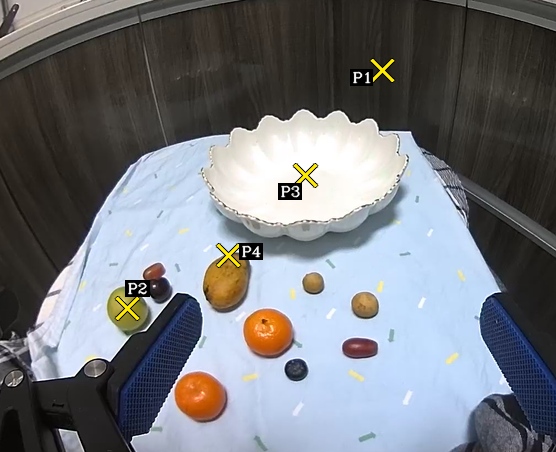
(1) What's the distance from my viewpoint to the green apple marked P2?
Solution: 0.336m
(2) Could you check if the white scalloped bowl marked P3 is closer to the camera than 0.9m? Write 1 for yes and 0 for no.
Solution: 1
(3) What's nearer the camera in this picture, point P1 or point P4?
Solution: Point P4
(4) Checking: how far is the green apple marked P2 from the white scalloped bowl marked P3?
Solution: 0.332m
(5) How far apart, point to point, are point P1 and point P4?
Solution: 0.511m
